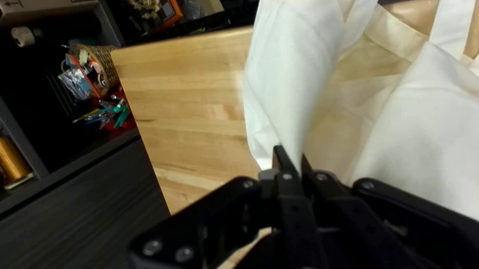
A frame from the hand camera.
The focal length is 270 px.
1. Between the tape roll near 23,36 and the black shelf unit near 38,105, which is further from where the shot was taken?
The black shelf unit.
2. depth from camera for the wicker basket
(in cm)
Approx. 83.2 cm.
